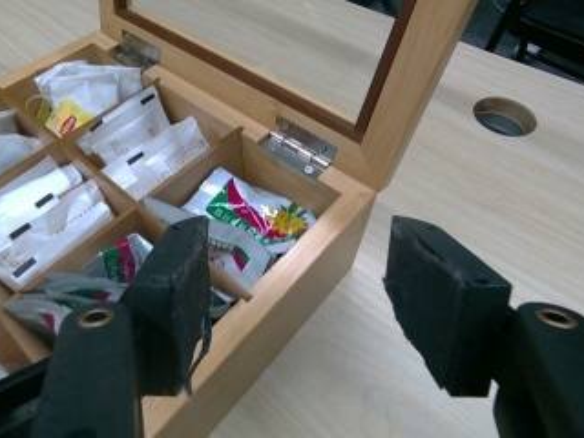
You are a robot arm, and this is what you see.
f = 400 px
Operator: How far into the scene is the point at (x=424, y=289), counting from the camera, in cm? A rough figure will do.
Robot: Depth: 8 centimetres.
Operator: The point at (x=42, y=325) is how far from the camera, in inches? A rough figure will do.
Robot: The depth is 6 inches.
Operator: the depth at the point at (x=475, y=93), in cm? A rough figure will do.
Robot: Around 36 centimetres.
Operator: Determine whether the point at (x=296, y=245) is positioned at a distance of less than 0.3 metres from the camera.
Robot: Yes
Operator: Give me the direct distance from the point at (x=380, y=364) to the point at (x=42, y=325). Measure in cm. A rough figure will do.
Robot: Roughly 17 centimetres.
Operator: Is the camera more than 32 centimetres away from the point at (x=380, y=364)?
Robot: No
